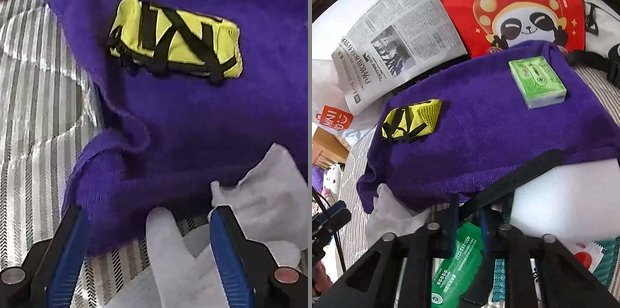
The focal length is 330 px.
**From where this photo was taken, how far away is the yellow pouch at pixel (175, 42)?
A) 380 millimetres B) 226 millimetres**
B

**Need depth of the purple towel at pixel (207, 102) from the camera.
A) 369 millimetres B) 97 millimetres C) 152 millimetres D) 237 millimetres**
D

**does the surface at (95, 13) sit closer to the lens than the surface at (282, 241) does
A) No B) Yes**
A

**distance the purple towel at pixel (207, 102) and the surface at (12, 196)
A) 314 millimetres B) 72 millimetres C) 151 millimetres**
C

**Work out how far the grey glove at pixel (197, 292) is from the camera's viewpoint.
A) 152 millimetres B) 99 millimetres C) 65 millimetres**
A

**camera distance: the surface at (124, 131) less than the surface at (282, 286)?
A) Yes B) No**
B

